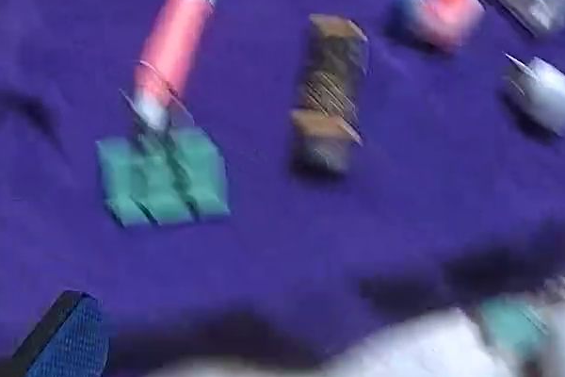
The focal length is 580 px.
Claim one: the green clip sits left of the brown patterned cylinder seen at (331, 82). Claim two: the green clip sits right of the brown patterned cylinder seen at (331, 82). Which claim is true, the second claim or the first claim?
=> The first claim
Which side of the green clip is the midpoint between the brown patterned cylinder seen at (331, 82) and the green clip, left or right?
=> Right
